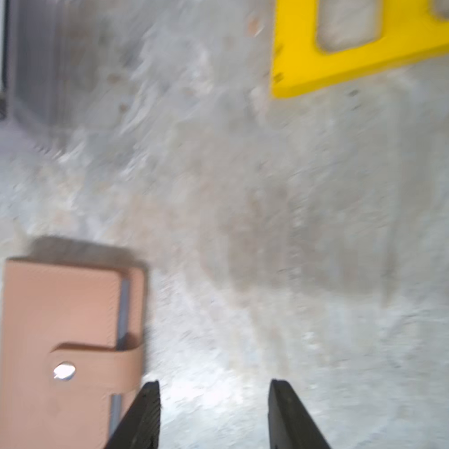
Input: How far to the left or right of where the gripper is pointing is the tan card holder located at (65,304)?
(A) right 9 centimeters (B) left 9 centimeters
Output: (B)
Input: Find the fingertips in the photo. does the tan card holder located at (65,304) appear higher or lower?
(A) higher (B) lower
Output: (A)
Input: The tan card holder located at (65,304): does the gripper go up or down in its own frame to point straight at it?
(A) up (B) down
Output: (B)
